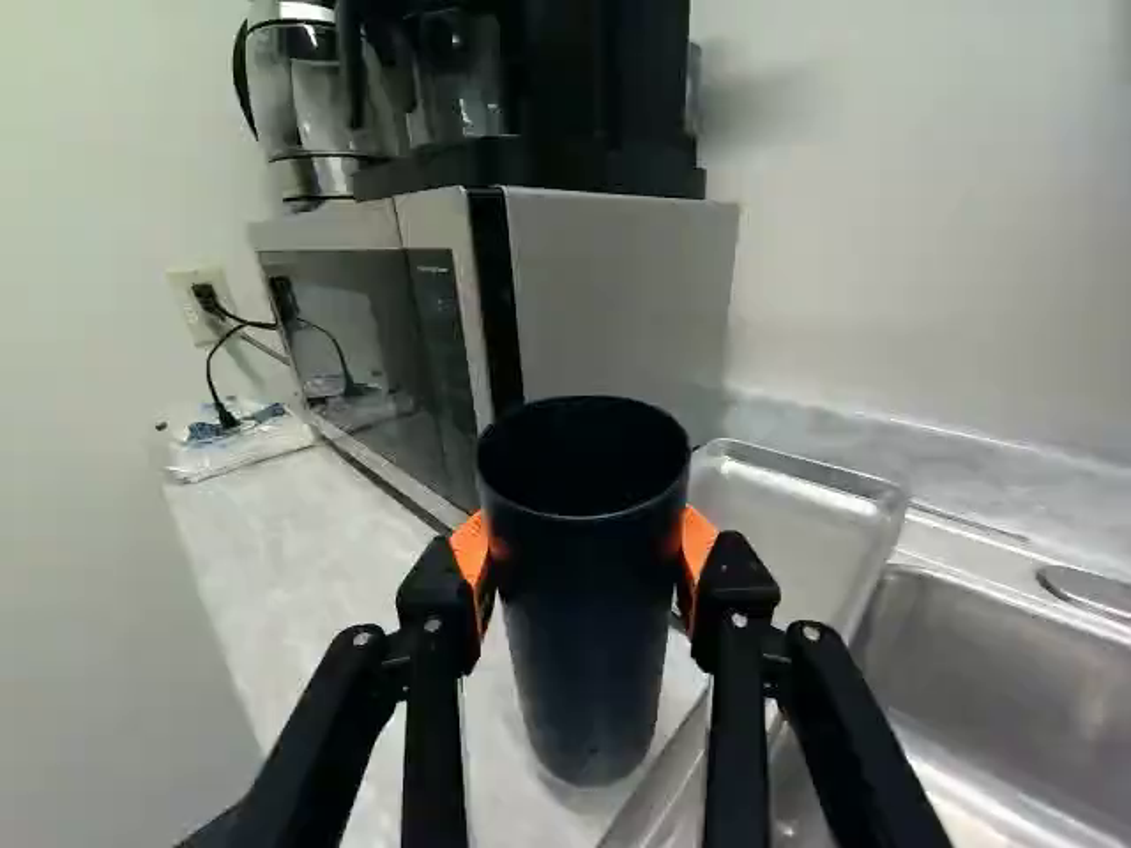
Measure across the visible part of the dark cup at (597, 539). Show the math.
Physical size: about 16.8 cm
Edges: (590, 396), (609, 783)
Size in the image = sqrt((609 - 590)^2 + (783 - 396)^2) = 387 px
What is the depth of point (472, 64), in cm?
37.7
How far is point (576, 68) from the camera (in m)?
0.33
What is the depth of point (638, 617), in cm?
13.8
